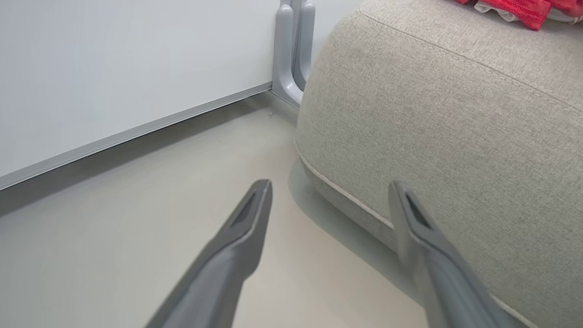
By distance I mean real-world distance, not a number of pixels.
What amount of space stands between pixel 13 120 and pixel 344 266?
18.75 inches

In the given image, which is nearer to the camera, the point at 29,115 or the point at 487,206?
the point at 487,206

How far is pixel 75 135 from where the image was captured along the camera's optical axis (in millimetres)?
439

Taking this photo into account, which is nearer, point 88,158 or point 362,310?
point 362,310

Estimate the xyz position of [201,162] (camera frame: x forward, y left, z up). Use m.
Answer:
(0.564, 0.166, 0.003)

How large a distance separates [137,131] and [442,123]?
468 millimetres

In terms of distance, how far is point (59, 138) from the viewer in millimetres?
425

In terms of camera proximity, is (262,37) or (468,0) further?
(262,37)

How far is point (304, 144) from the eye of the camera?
41.5 centimetres

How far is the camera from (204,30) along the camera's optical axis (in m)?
0.488

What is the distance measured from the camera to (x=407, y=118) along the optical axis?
0.936 feet

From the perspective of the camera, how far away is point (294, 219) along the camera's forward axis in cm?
49.2

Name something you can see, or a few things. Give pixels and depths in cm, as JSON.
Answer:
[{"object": "grey seat", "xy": [507, 148], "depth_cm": 23.6}]

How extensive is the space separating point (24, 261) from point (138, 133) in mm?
235

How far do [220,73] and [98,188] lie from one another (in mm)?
284

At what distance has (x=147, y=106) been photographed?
49.3cm

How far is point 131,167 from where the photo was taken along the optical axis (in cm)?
53.5

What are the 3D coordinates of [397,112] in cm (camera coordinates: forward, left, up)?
(29.1, -11.1, 5.4)
